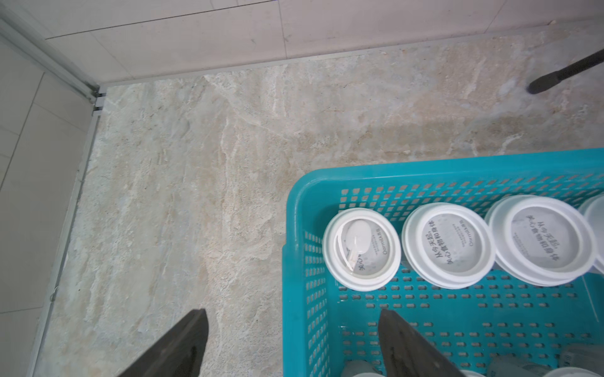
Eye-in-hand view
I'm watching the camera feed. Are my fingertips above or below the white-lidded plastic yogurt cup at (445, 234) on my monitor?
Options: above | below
below
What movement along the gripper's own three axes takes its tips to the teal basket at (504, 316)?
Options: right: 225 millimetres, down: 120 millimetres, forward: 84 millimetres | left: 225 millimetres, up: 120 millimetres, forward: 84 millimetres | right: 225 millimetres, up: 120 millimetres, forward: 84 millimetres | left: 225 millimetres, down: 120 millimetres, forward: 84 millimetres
right: 225 millimetres, down: 120 millimetres, forward: 84 millimetres
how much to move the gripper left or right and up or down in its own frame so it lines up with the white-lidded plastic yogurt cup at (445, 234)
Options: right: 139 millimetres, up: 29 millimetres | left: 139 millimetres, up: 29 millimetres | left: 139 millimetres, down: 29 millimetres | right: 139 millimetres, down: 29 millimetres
right: 139 millimetres, down: 29 millimetres
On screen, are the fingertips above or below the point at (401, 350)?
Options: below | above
above
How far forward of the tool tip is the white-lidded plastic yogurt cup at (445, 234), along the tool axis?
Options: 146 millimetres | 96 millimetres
96 millimetres
